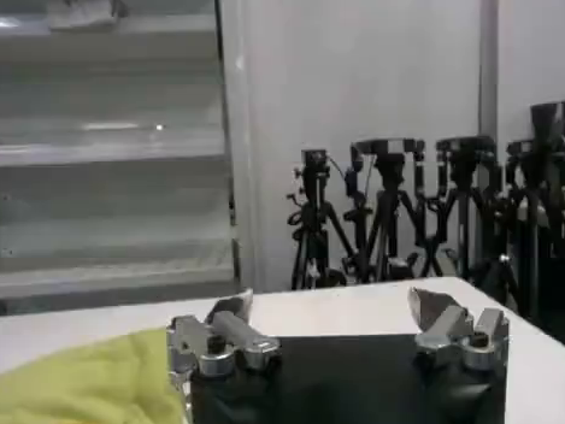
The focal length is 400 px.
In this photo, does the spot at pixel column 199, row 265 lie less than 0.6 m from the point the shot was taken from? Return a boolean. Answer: false
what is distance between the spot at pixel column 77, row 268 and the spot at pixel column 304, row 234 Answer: 0.71 m
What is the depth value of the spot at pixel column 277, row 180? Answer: 1.70 m
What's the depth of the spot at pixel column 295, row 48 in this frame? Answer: 1.68 m
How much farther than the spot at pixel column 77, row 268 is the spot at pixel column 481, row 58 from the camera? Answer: 0.41 m
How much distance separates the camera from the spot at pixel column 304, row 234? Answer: 1.29 m
